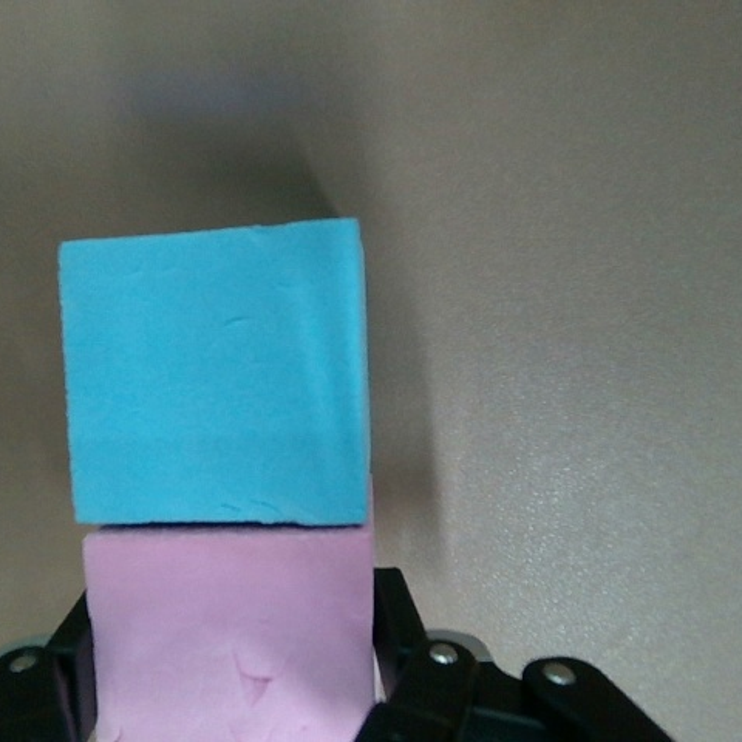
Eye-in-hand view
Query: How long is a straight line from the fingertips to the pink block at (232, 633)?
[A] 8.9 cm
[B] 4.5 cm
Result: [B] 4.5 cm
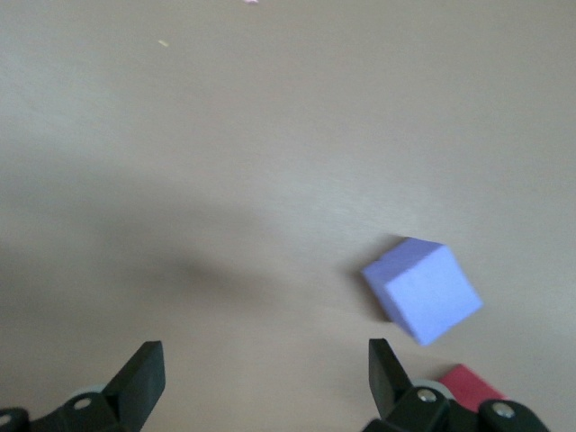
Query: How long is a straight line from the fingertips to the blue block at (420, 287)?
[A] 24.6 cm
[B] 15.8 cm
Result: [B] 15.8 cm
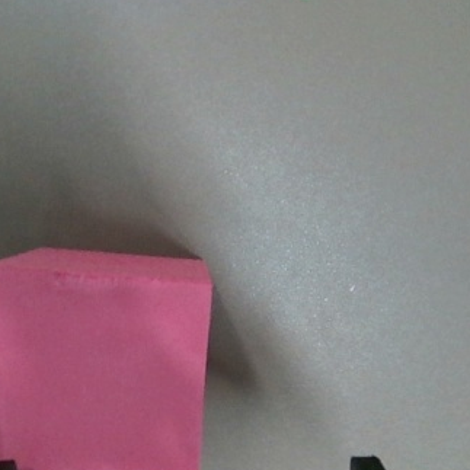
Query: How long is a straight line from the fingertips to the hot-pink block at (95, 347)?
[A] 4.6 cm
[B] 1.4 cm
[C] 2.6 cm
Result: [A] 4.6 cm
